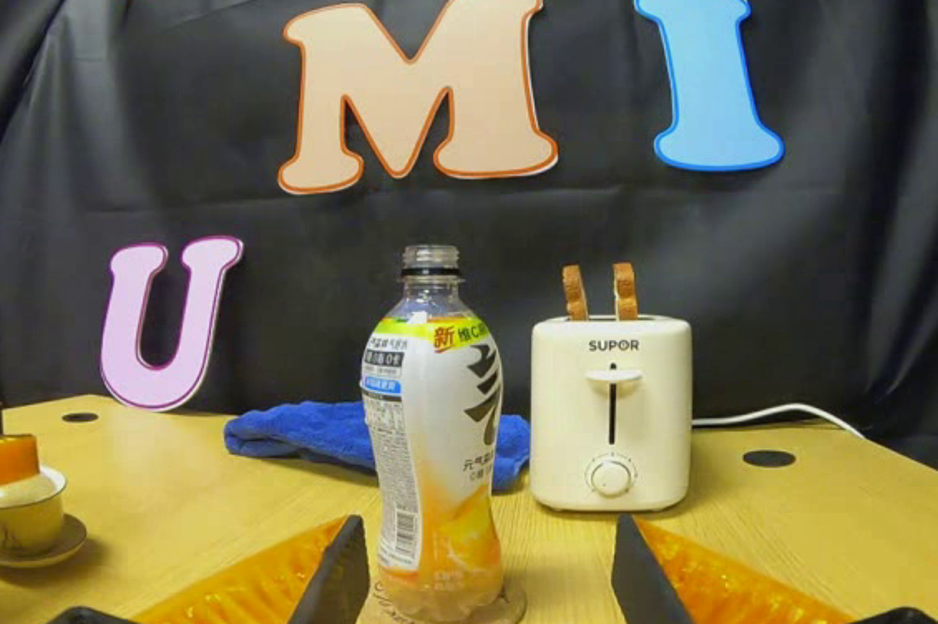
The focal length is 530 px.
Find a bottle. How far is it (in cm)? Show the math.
Location: (430, 435)
Endpoints: (372, 448), (497, 444)
Size in pixels = √((497 − 372)² + (448 − 444)²) = 125 px
True size ≈ 5.5 cm
Distance from the camera = focal length × true size / size in pixels = 530 × 5.5 / 125 = 23.3 cm
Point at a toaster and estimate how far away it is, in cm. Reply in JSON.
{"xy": [610, 409], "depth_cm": 38.1}
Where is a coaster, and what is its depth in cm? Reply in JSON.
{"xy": [442, 614], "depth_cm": 22.4}
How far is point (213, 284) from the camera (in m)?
0.728
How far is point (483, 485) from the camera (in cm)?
23.0
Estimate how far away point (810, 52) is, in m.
0.564
